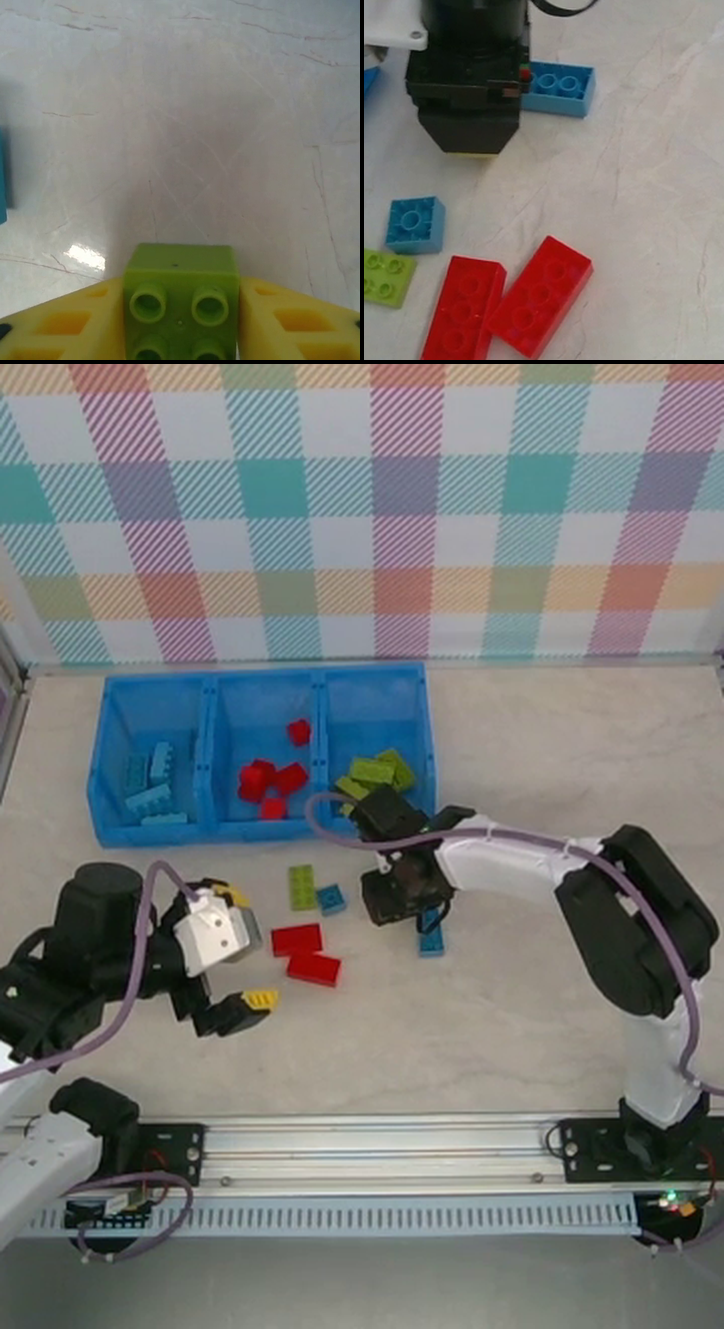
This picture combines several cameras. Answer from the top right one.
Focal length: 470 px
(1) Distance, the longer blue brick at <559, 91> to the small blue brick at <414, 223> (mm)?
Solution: 137 mm.
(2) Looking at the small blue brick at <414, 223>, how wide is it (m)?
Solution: 0.036 m.
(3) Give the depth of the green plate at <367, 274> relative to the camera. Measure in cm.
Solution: 30.3 cm.
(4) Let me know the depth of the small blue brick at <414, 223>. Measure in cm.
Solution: 31.0 cm.
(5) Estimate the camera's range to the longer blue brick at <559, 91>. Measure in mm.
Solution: 340 mm.
